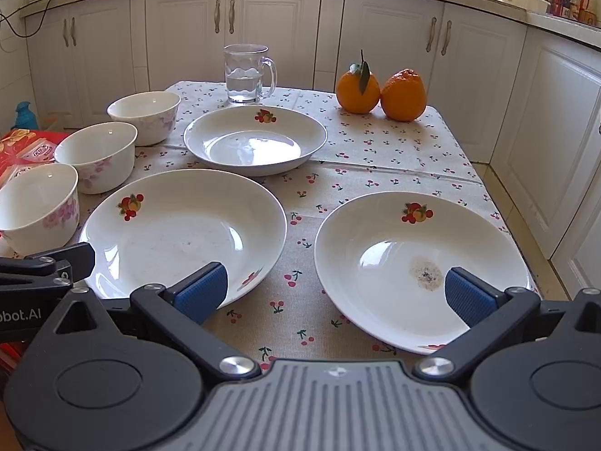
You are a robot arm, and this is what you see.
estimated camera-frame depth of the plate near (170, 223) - 29.1 cm
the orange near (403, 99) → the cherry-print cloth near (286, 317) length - 43.4 cm
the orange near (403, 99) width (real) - 8.3 cm
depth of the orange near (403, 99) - 55.8 cm
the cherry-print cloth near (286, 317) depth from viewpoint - 23.3 cm
